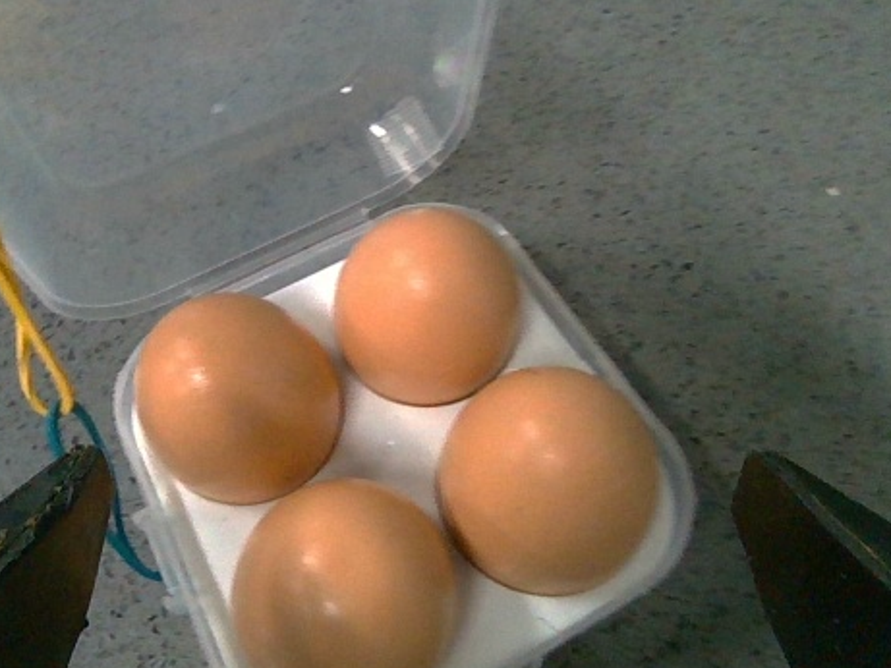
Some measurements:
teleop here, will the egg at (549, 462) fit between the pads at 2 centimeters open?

no

